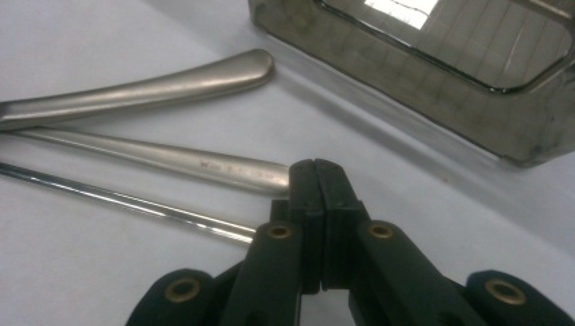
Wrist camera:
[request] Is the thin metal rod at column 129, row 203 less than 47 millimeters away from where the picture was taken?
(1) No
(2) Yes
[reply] 1
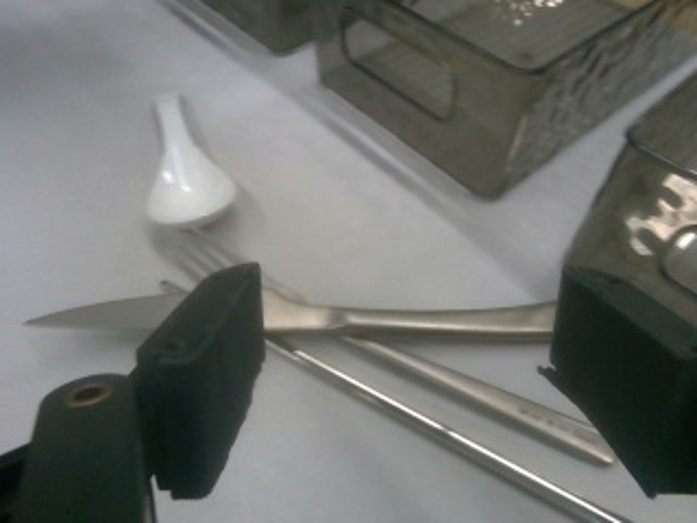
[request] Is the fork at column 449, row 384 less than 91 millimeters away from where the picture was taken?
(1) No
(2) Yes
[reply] 1
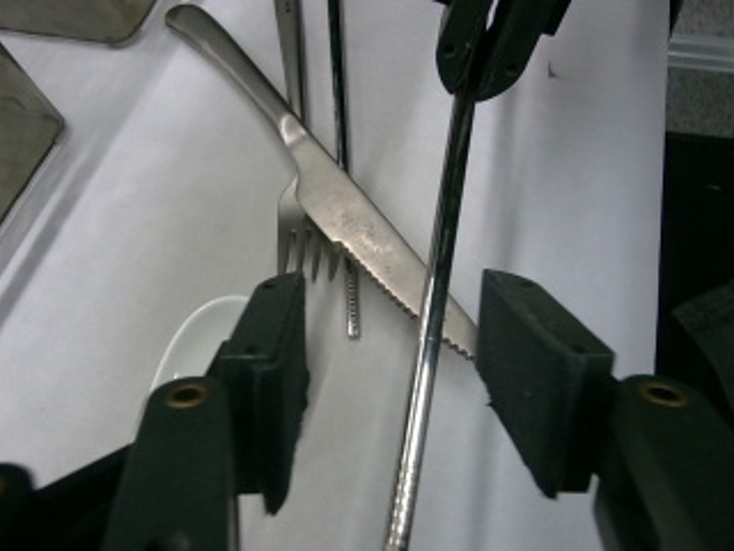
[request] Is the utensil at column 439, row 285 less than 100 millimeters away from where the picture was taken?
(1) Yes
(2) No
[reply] 2
